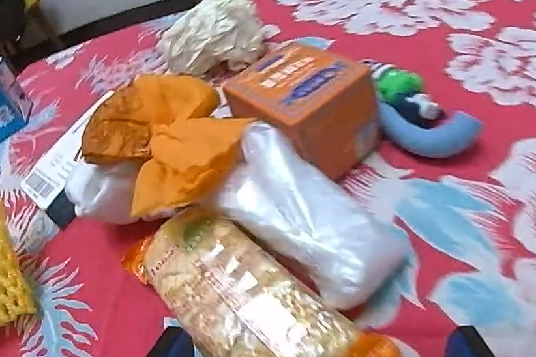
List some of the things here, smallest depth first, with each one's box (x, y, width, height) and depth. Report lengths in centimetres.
- orange cloth: [132, 117, 120, 100]; 13.4 cm
- orange cardboard box: [224, 44, 156, 135]; 14.3 cm
- blue curved tube: [379, 102, 104, 56]; 15.9 cm
- green toy: [362, 60, 81, 67]; 18.1 cm

